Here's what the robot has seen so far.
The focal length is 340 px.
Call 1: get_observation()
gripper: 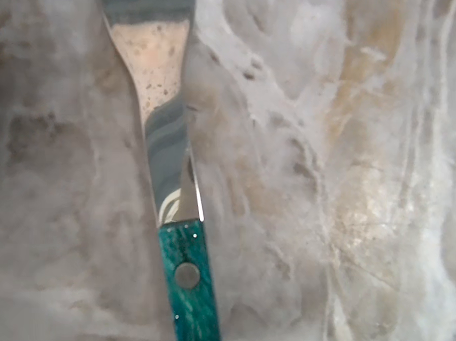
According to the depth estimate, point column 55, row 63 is 87 mm from the camera.
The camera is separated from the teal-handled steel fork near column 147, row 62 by 85 mm.
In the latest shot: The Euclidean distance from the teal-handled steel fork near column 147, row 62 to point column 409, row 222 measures 79 mm.
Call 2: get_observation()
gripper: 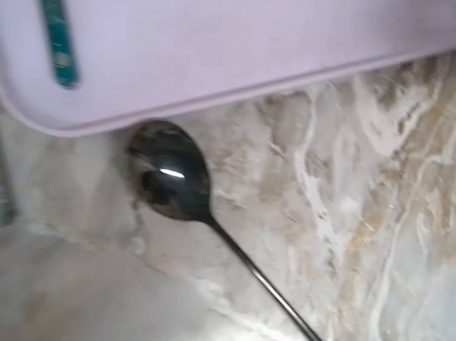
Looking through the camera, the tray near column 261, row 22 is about 206 mm away.
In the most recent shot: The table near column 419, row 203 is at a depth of 214 mm.
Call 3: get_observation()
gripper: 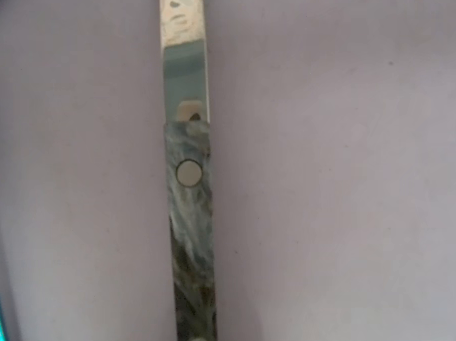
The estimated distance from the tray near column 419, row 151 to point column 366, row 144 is 15 mm.
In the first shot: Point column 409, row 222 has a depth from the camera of 92 mm.
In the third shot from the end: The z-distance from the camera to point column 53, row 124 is 87 mm.
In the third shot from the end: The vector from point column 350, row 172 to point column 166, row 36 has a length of 57 mm.
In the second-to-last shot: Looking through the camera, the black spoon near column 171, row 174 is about 171 mm away.
